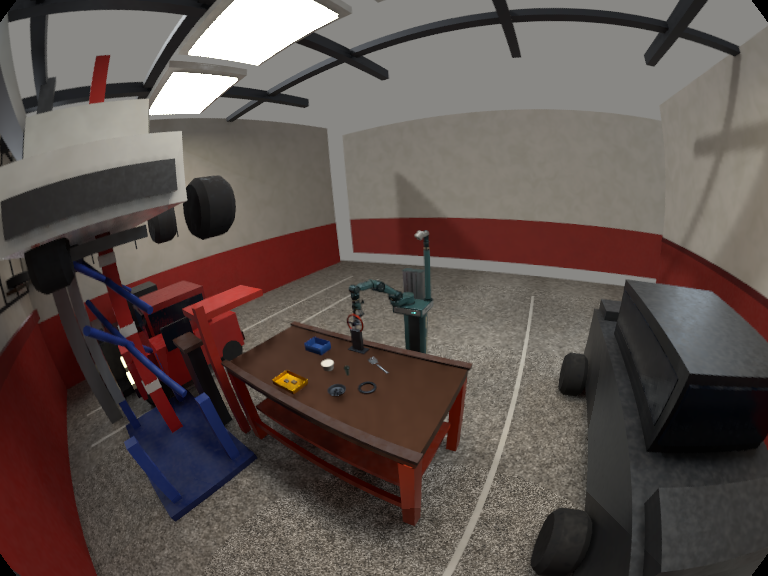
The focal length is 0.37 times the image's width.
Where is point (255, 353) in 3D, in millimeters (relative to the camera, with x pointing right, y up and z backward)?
(-1080, -551, -2155)

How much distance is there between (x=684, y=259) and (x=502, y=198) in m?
4.823

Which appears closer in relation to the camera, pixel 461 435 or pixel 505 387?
pixel 461 435

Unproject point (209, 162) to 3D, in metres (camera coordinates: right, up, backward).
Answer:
(-3.597, 2.587, -4.628)

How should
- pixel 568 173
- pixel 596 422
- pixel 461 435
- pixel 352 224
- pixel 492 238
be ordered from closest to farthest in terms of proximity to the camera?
pixel 596 422
pixel 461 435
pixel 568 173
pixel 492 238
pixel 352 224

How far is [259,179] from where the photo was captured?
5.802 m

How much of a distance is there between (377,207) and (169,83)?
7.202 m

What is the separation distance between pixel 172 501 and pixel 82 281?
4061mm

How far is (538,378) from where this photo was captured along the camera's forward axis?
2.728 m

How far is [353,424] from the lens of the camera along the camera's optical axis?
1.396 metres

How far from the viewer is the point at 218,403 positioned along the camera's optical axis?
231.2cm

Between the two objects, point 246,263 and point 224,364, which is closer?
point 224,364

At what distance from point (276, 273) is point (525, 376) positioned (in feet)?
19.350

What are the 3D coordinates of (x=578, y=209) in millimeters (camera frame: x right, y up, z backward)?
(4954, 2000, -5790)

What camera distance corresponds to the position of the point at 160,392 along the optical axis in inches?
78.61

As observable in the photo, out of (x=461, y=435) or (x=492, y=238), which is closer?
(x=461, y=435)

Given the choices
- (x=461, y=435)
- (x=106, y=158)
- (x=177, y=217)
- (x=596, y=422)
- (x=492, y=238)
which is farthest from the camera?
(x=492, y=238)

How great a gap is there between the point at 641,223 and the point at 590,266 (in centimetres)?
191.0

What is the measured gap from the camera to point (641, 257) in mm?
5133

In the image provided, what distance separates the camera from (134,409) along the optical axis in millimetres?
2359

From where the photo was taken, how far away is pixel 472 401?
101.54 inches

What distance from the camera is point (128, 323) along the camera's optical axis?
5.694ft

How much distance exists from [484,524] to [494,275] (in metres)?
5.642
